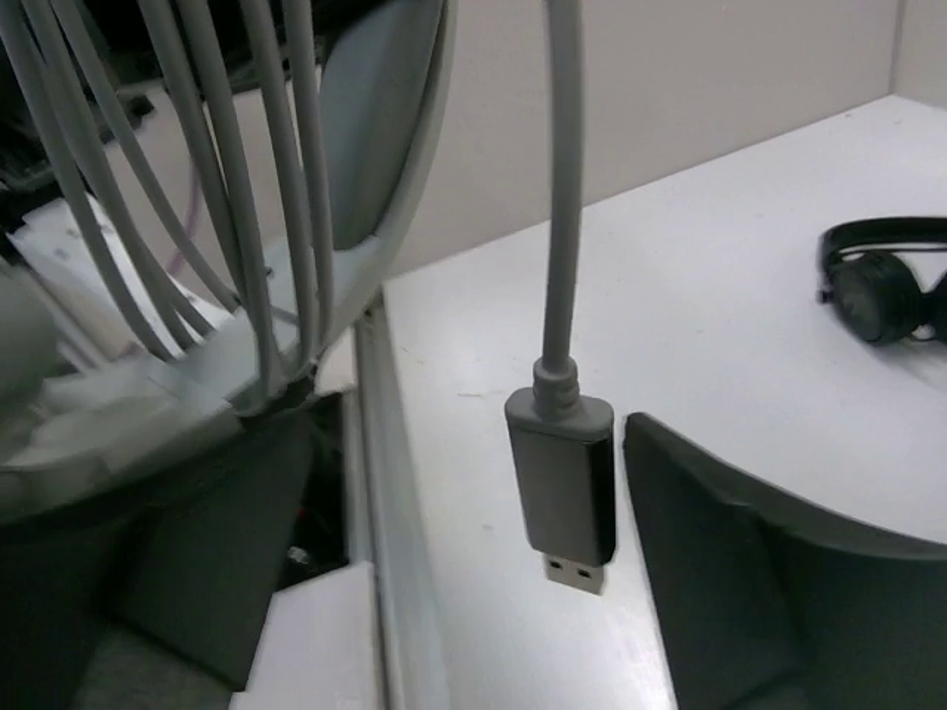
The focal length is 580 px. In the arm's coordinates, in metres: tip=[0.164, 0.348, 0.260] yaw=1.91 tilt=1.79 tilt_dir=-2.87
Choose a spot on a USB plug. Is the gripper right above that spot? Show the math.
USB plug: at (565, 481)
Spot straight below the gripper: below the picture
Offset right in the picture ≈ 0.025 m
Offset up in the picture ≈ -0.024 m, ignoring height (the point only appears above the landing spot because of the viewpoint)
Picture right, in the arm's axes = (cos(yaw), sin(yaw)) = (cos(1.91), sin(1.91)) = (-0.333, 0.943)
Picture up, in the arm's axes = (-sin(yaw), cos(yaw)) = (-0.943, -0.333)
Move = offset right × picture right + offset up × picture up = 0.025 × (-0.333, 0.943) + (-0.024) × (-0.943, -0.333) = (0.014, 0.032) m
Target = tip + move = (0.164, 0.348) + (0.014, 0.032) = (0.178, 0.380) m
Length of the move = √(0.014² + 0.032²) = 0.035 m
Lined up (within 0.02 m)? 0.035 ≥ 0.02, so no
